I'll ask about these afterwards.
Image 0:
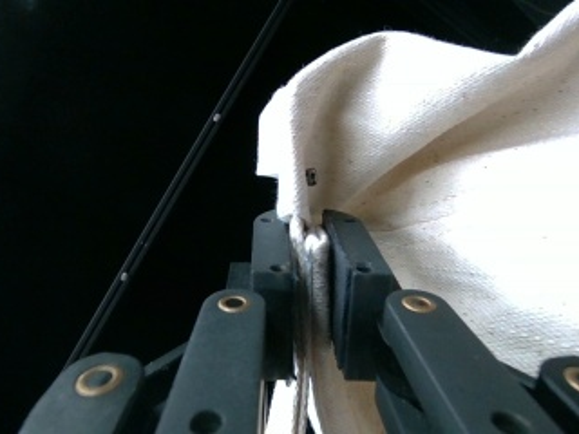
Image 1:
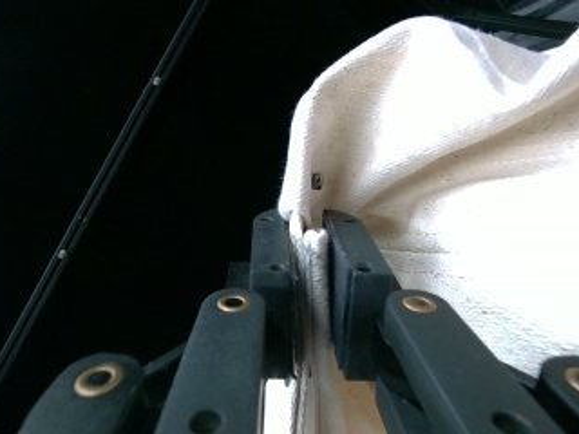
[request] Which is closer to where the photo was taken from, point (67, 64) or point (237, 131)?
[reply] point (67, 64)
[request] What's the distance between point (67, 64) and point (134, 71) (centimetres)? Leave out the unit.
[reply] 16.5
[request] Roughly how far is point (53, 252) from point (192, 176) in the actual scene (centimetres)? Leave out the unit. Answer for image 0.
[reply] 43.9
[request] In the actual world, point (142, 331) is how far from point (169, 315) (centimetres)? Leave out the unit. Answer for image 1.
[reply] 9.2
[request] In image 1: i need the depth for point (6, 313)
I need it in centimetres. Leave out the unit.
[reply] 100.6
